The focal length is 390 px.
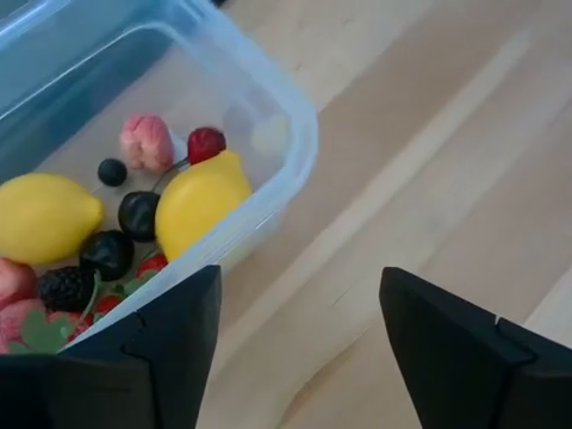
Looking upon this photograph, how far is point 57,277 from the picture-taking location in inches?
6.82

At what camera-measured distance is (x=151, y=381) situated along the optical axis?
61mm

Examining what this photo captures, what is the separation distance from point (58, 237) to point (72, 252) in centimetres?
1.1

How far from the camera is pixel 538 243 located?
200 mm

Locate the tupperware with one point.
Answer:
(280, 109)

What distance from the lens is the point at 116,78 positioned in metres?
0.23

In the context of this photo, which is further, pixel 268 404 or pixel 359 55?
pixel 359 55

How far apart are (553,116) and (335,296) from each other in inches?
6.26

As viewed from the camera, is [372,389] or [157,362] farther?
[372,389]

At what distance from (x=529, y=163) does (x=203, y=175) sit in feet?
0.57

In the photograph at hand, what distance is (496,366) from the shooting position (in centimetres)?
6.2

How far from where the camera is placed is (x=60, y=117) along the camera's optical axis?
22.8 centimetres

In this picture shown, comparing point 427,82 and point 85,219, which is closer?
point 85,219

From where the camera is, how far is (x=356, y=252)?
7.89 inches

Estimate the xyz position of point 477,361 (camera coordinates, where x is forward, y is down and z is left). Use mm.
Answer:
(67, 25, -32)

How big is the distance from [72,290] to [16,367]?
0.513 feet

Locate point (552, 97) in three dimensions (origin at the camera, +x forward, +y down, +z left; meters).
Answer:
(0.227, -0.066, -0.150)

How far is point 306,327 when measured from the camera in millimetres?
188
